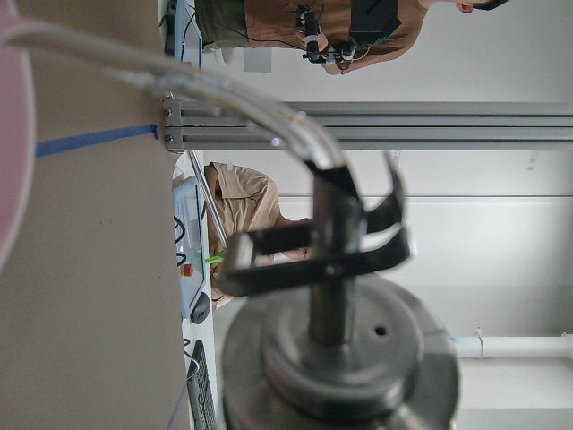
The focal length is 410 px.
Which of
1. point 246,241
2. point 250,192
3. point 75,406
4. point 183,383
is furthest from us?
point 250,192

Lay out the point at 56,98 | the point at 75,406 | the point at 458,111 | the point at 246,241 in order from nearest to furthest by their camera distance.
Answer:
the point at 246,241
the point at 56,98
the point at 75,406
the point at 458,111

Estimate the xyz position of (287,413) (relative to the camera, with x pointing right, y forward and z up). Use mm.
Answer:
(0, 165, -80)

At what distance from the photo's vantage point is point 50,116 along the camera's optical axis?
294mm

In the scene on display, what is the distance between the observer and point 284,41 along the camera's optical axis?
4.889ft

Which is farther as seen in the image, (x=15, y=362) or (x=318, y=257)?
(x=15, y=362)

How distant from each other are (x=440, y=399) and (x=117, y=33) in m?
0.415

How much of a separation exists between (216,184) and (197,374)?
0.718 meters

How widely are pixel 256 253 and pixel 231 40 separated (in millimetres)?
1493

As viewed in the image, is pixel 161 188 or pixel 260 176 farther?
pixel 260 176

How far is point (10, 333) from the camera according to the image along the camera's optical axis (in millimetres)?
251

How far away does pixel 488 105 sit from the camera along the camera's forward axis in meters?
0.512

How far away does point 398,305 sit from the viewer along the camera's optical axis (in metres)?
0.194

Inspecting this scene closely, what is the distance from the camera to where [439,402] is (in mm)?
168

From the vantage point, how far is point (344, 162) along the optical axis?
15.8 centimetres

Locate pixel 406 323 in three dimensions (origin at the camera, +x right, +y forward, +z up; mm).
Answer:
(53, 185, -49)

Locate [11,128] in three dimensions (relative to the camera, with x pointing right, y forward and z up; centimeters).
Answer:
(-16.9, 25.2, 5.2)

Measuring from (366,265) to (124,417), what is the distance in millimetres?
379

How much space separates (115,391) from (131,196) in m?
0.194

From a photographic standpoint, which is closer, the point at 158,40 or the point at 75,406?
the point at 75,406

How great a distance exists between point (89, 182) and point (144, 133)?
14.4 cm

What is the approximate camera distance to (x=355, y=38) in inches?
44.38

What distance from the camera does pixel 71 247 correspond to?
321 mm
